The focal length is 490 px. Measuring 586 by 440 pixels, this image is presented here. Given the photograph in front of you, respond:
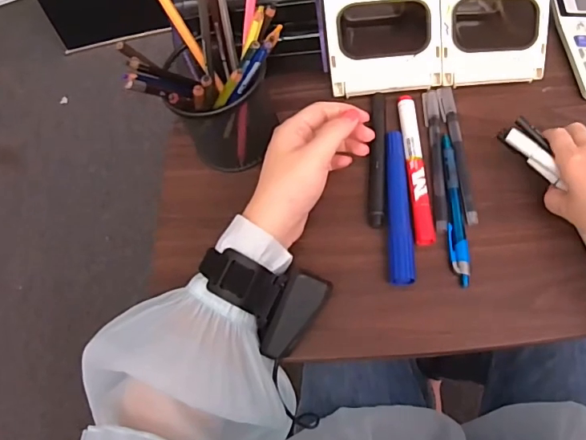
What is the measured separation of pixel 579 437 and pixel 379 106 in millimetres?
429

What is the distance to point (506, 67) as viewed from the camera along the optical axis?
42.2 cm

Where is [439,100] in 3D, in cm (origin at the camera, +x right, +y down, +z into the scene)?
(13.8, -11.4, 44.4)

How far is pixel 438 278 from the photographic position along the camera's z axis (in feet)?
1.267

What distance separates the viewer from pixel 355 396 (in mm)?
564

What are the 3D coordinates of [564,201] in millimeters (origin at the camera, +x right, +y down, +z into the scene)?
(217, -13, 352)

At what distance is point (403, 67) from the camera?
0.435 m

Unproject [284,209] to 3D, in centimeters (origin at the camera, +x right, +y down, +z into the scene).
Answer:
(-0.6, -0.8, 35.9)

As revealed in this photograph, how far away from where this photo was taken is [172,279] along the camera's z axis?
0.417 meters

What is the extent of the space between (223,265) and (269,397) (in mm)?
100

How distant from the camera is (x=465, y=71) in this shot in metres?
0.433

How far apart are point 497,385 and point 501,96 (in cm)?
38.7

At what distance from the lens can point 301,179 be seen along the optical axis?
0.357 meters

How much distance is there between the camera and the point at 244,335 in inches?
13.67

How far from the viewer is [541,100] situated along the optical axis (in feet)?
1.418
